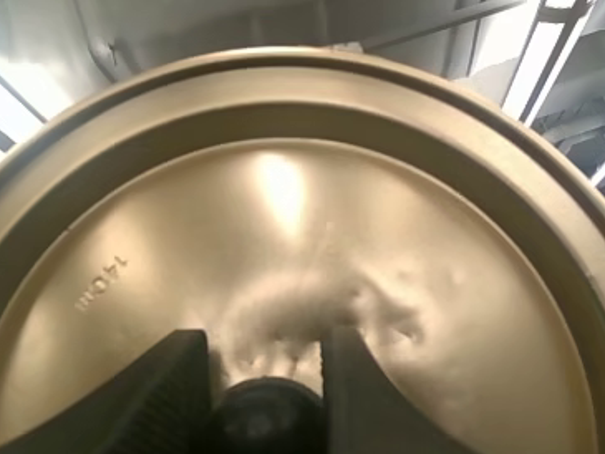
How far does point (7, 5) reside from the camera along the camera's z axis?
2.065 meters

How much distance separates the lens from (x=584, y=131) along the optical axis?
4822 millimetres

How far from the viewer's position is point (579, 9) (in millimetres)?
2179

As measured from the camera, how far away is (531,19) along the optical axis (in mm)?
2484

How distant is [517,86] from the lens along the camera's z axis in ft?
8.966

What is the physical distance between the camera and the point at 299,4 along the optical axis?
2.047 metres

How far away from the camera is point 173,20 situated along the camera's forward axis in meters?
2.000

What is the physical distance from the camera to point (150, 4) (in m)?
1.990

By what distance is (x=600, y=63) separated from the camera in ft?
13.596
